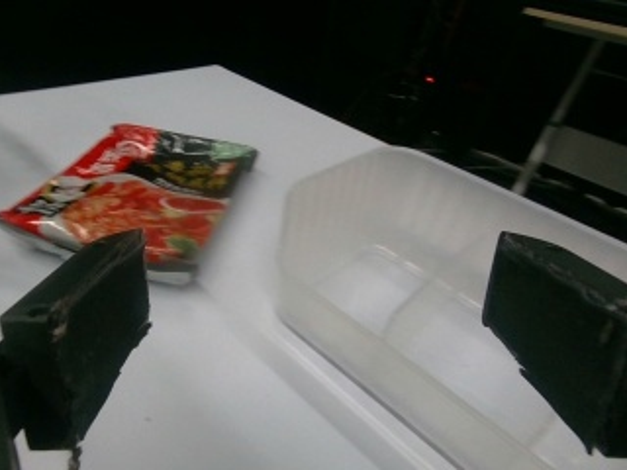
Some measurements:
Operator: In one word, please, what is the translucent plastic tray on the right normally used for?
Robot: Storage
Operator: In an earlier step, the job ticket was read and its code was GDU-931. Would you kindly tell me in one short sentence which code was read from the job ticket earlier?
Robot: The job ticket code was GDU-931.
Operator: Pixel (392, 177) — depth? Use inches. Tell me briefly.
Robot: The camera is 13 inches from pixel (392, 177).
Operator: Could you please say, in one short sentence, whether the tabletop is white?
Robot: Yes, the tabletop is white.
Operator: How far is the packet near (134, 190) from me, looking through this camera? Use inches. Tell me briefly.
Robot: It's about 13 inches away.
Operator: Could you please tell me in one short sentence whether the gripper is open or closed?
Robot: The gripper is open.
